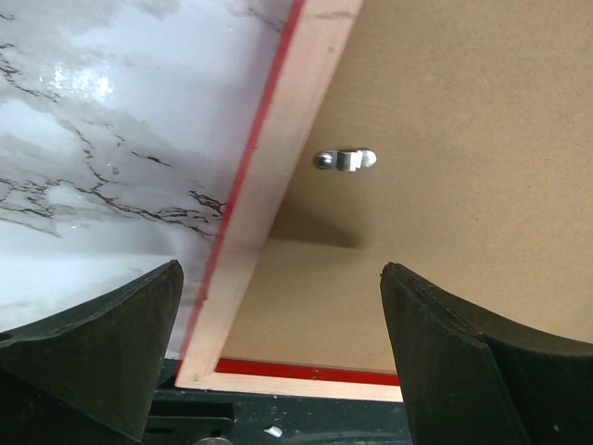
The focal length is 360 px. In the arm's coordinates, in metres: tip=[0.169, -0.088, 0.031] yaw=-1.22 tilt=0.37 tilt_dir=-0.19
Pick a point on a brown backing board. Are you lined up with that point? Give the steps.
Brown backing board: at (468, 95)
Going straight down, the gripper lands at: (279, 256)
Gap right in the picture ≈ 0.073 m
Gap up in the picture ≈ 0.065 m
Picture right, in the arm's axes = (cos(yaw), sin(yaw)) = (cos(-1.22), sin(-1.22)) = (0.344, -0.939)
Picture up, in the arm's axes = (-sin(yaw), cos(yaw)) = (0.939, 0.344)
Move = gap right × picture right + gap up × picture up = 0.073 × (0.344, -0.939) + 0.065 × (0.939, 0.344) = (0.086, -0.046) m
New position = tip + move = (0.169, -0.088) + (0.086, -0.046) = (0.255, -0.134) m
Length of the move = √(0.086² + (-0.046)²) = 0.098 m
Lined up (within 0.02 m)? 0.098 ≥ 0.02, so no
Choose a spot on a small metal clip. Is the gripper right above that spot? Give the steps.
Small metal clip: at (355, 159)
Going straight down, the gripper lands at: (279, 256)
Gap right in the picture ≈ 0.031 m
Gap up in the picture ≈ 0.043 m
Picture right, in the arm's axes = (cos(yaw), sin(yaw)) = (cos(-1.22), sin(-1.22)) = (0.344, -0.939)
Picture up, in the arm's axes = (-sin(yaw), cos(yaw)) = (0.939, 0.344)
Move = gap right × picture right + gap up × picture up = 0.031 × (0.344, -0.939) + 0.043 × (0.939, 0.344) = (0.051, -0.014) m
New position = tip + move = (0.169, -0.088) + (0.051, -0.014) = (0.220, -0.102) m
Length of the move = √(0.051² + (-0.014)²) = 0.053 m
Lined up (within 0.02 m)? 0.053 ≥ 0.02, so no
